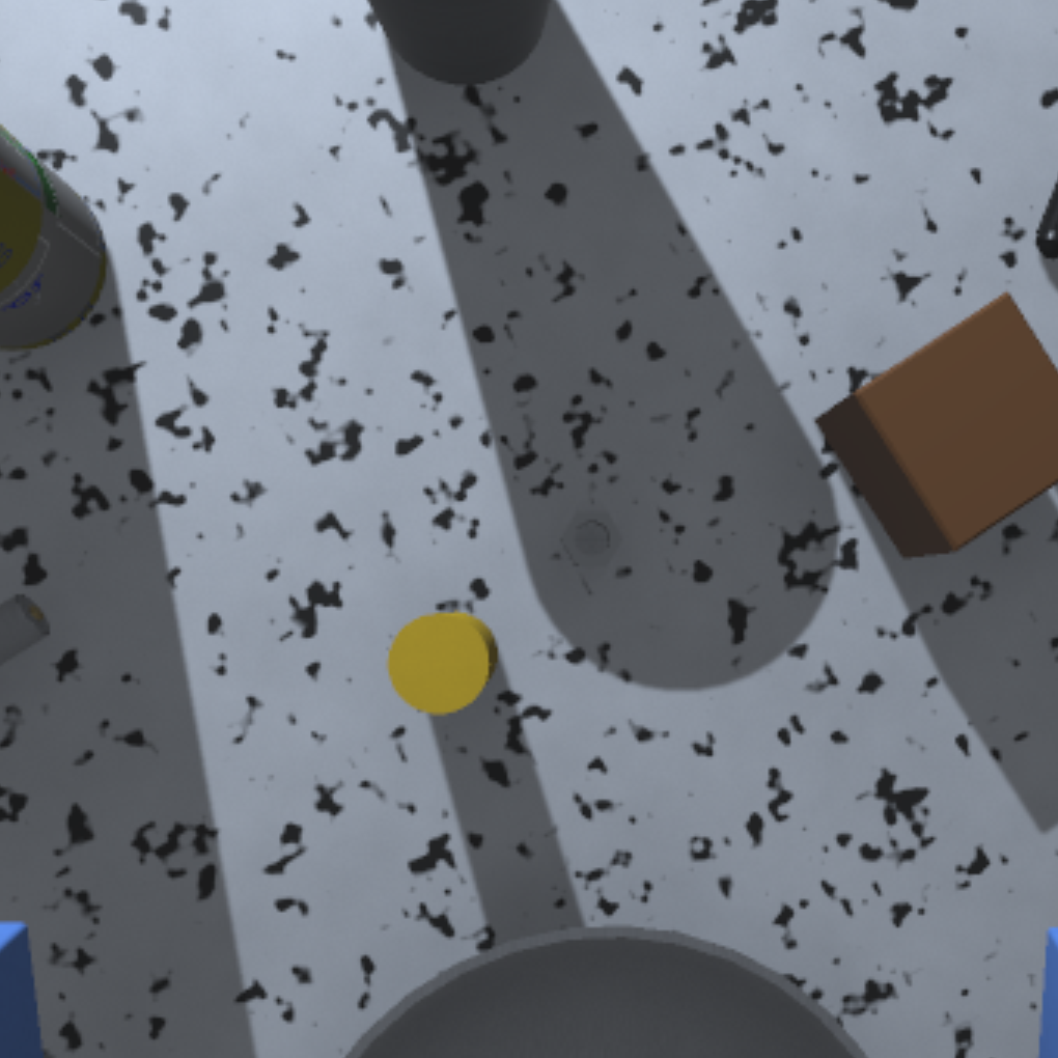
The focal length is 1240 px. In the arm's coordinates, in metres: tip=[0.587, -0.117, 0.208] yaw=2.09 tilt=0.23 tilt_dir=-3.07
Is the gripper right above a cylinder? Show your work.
Cylinder: at (443, 661)
Where the gripper would land: (541, 730)
Gap right in the picture ≈ -0.026 m
Gap up in the picture ≈ 0.024 m
Picture right, in the arm's axes = (cos(yaw), sin(yaw)) = (cos(2.09), sin(2.09)) = (-0.496, 0.868)
Picture up, in the arm's axes = (-sin(yaw), cos(yaw)) = (-0.868, -0.496)
Move = gap right · picture right + gap up · picture up = -0.026 · (-0.496, 0.868) + 0.024 · (-0.868, -0.496) = (-0.008, -0.034) m
Goal = tip + move = (0.587, -0.117) + (-0.008, -0.034) = (0.579, -0.151) m
Length of the move = √((-0.008)² + (-0.034)²) = 0.035 m
Lined up (within 0.02 m)? 0.035 ≥ 0.02, so no
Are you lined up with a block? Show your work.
Block: at (959, 434)
Where the gripper would land: (541, 730)
Gap right in the picture ≈ 0.111 m
Gap up in the picture ≈ 0.084 m
Picture right, in the arm's axes = (cos(yaw), sin(yaw)) = (cos(2.09), sin(2.09)) = (-0.496, 0.868)
Picture up, in the arm's axes = (-sin(yaw), cos(yaw)) = (-0.868, -0.496)
Move = gap right · picture right + gap up · picture up = 0.111 · (-0.496, 0.868) + 0.084 · (-0.868, -0.496) = (-0.128, 0.055) m
Goal = tip + move = (0.587, -0.117) + (-0.128, 0.055) = (0.459, -0.062) m
Length of the move = √((-0.128)² + 0.055²) = 0.139 m
Lined up (within 0.02 m)? 0.139 ≥ 0.02, so no
